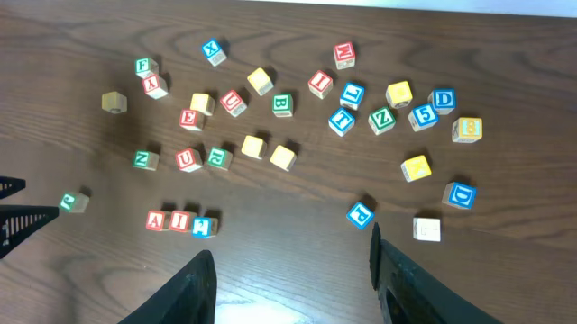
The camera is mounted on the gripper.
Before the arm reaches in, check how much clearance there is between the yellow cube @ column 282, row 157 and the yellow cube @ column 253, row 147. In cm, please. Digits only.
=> 2
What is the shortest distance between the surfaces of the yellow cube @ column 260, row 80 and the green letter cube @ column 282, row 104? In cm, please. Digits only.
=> 3
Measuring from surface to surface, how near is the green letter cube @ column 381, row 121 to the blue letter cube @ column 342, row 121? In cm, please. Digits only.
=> 2
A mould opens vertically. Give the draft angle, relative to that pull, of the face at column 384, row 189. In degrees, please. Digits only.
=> 90
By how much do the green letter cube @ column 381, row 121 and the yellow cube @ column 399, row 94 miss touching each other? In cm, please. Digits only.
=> 1
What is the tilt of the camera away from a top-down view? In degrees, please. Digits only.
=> 14
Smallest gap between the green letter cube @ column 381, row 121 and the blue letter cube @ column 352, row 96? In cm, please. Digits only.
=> 2
